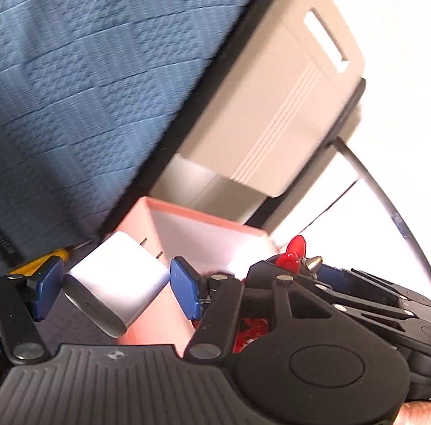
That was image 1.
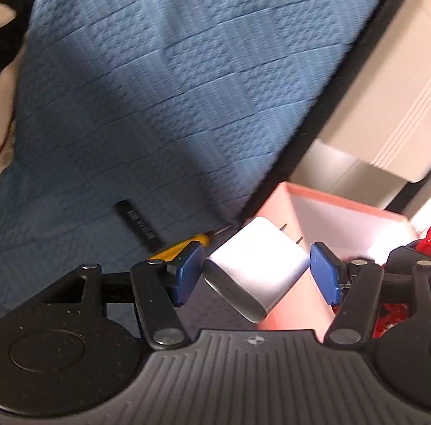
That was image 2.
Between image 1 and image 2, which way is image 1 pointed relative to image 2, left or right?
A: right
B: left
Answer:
A: right
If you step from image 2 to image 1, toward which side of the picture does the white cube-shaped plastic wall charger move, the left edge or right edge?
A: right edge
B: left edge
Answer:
B: left edge
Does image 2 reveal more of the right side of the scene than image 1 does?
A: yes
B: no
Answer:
B: no
